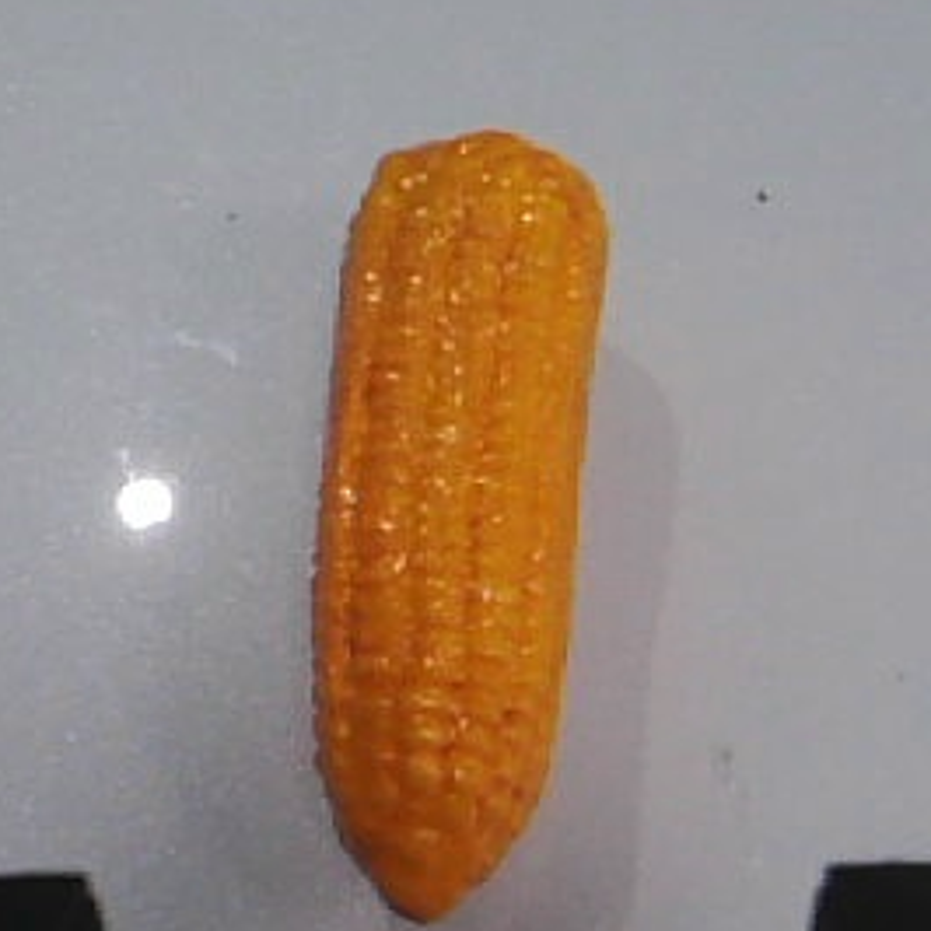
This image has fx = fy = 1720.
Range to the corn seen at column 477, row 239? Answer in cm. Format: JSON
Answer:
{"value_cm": 28.5}
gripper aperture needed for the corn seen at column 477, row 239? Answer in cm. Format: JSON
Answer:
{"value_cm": 4.1}
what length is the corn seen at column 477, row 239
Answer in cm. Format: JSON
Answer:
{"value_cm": 13.4}
